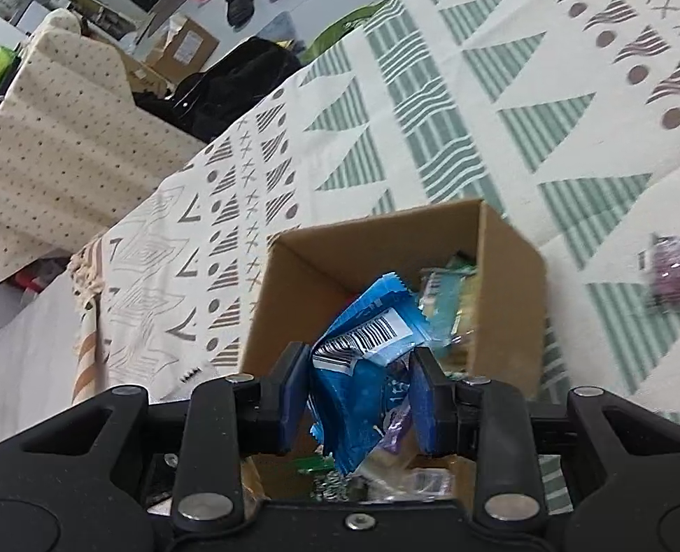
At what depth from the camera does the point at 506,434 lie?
0.257 ft

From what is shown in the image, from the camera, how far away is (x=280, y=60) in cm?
109.2

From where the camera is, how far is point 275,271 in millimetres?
338

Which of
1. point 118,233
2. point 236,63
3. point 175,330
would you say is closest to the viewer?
point 175,330

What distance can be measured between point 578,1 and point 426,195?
0.21 meters

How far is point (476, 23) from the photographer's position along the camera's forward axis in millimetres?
430

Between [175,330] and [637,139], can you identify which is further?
[175,330]

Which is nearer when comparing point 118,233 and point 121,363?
point 121,363

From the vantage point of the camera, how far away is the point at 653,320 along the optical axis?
252mm

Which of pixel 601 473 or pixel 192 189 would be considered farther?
pixel 192 189

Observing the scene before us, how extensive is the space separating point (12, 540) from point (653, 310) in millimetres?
298

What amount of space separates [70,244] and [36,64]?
338mm

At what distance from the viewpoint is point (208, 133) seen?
3.607 feet

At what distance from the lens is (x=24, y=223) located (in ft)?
2.67

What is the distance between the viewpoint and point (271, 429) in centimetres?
9.7

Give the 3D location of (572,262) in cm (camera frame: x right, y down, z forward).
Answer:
(14.3, -0.6, 29.9)

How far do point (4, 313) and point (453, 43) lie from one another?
5.434 ft

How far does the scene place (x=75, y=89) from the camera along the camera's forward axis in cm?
82.4

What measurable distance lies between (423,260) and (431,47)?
256 millimetres

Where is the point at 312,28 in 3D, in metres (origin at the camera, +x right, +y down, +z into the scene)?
(-0.092, -0.778, 1.518)

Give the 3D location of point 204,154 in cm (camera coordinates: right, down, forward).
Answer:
(-17.8, -15.6, 65.4)

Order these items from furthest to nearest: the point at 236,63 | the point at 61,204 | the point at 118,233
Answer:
1. the point at 236,63
2. the point at 61,204
3. the point at 118,233

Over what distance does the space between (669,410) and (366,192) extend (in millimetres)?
305
